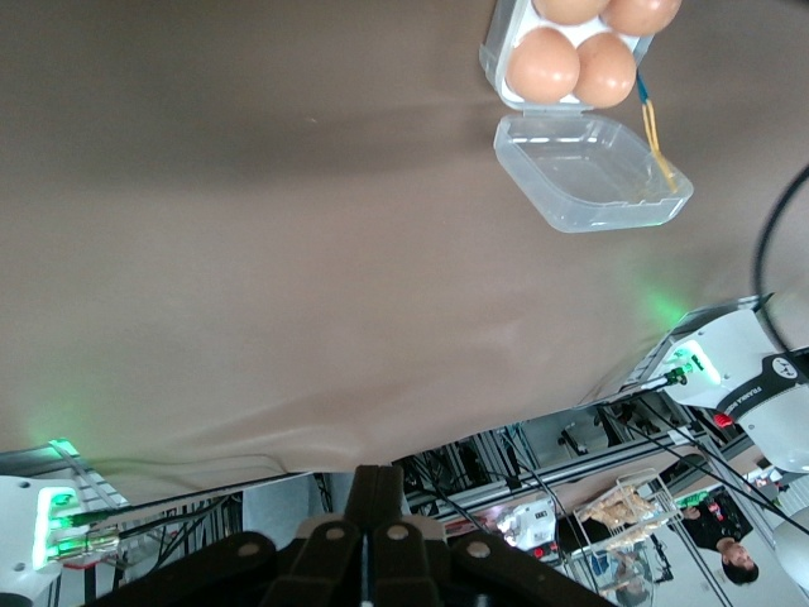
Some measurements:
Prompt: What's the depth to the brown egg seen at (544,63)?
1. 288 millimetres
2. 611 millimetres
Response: 1

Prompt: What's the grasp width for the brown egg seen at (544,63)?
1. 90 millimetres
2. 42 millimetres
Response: 2

